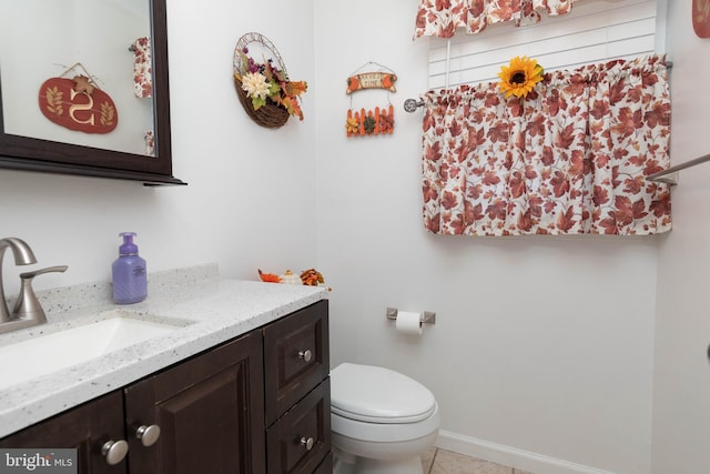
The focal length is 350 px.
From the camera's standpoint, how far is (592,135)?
1477 millimetres

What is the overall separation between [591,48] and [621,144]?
1.49 ft

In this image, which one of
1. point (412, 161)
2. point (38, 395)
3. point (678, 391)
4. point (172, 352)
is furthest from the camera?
point (412, 161)

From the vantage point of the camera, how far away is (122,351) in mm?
656

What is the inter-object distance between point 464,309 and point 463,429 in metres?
0.65

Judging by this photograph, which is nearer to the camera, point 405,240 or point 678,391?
point 678,391

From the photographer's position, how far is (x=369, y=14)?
1.95 m

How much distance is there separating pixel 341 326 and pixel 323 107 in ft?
4.37

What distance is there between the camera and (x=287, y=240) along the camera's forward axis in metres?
1.88

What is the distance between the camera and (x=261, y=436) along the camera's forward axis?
0.89 metres

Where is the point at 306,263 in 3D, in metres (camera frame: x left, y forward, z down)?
(0.28, 2.05, 0.16)

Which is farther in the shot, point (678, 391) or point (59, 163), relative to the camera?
point (678, 391)

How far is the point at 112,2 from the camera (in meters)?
1.03

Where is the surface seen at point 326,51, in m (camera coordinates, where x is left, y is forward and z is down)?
(0.17, 2.07, -1.10)

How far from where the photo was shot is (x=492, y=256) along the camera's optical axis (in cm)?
176

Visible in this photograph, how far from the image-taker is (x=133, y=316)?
95 cm

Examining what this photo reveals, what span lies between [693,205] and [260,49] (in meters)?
1.86

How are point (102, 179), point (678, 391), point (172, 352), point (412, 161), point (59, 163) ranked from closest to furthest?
1. point (172, 352)
2. point (59, 163)
3. point (102, 179)
4. point (678, 391)
5. point (412, 161)

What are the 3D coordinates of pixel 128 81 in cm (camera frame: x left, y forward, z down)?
(69, 107, -48)

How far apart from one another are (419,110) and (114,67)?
4.41 feet

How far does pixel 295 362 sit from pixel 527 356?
125cm

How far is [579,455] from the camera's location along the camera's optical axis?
1.65 meters
